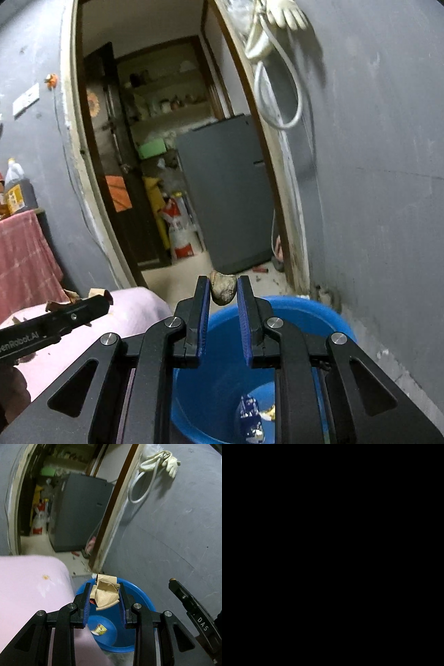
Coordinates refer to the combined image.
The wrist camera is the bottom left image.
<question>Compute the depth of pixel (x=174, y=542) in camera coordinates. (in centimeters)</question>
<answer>About 54.2 centimeters</answer>
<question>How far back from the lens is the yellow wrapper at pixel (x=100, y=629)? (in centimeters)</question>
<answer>About 40.5 centimeters</answer>
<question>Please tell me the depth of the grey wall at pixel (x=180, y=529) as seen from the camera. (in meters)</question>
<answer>About 0.508 meters</answer>
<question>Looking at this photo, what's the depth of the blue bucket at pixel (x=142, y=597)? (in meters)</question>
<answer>About 0.356 meters</answer>
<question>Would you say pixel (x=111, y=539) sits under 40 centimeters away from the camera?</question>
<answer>No</answer>
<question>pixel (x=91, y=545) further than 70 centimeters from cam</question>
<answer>Yes</answer>
